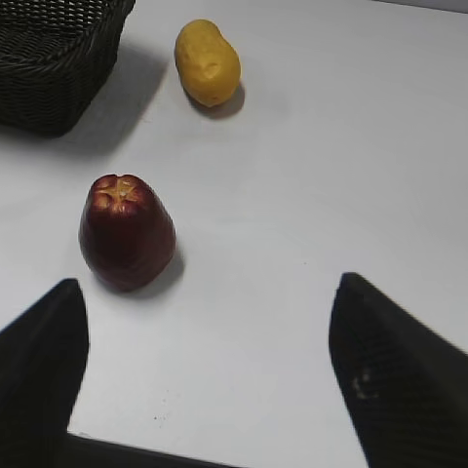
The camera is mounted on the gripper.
1. If we only count the gripper's forward direction, how far is the apple from the fingertips? Give it in mm.
About 193 millimeters.
2. Should the end effector go left or right so it's aligned with the apple?
Left for the apple.
